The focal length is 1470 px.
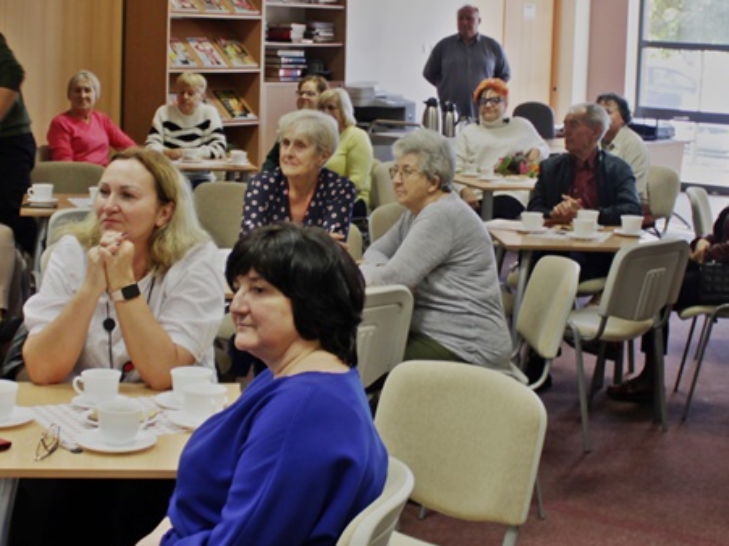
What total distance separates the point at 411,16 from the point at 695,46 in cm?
417

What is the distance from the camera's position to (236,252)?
9.23 feet

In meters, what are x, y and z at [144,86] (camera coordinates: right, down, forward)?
(-1.52, -1.30, 10.11)

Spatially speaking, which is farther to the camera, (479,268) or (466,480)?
(479,268)

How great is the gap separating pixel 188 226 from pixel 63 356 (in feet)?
1.55

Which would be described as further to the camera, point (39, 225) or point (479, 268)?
point (39, 225)

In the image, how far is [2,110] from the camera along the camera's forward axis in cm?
754

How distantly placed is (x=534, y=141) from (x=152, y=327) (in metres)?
5.75

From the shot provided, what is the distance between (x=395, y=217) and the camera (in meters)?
6.47

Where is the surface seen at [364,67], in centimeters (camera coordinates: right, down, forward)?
(0, -179, 1277)

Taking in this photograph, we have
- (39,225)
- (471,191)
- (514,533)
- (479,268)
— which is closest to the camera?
(514,533)

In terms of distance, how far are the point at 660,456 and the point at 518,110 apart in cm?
698

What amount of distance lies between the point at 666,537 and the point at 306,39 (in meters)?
7.51

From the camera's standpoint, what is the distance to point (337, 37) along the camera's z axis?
12.2 metres

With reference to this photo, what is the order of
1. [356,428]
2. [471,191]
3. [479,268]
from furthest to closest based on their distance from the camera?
[471,191], [479,268], [356,428]

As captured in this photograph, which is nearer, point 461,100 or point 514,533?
point 514,533

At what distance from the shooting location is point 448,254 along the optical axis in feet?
16.7

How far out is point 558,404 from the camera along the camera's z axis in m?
6.78

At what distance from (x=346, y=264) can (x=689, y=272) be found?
4.38 meters

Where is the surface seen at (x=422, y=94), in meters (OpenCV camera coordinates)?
(0.54, -1.66, 13.72)

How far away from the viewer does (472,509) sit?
135 inches

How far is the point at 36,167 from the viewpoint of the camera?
7.76 meters

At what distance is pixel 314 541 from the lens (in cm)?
256
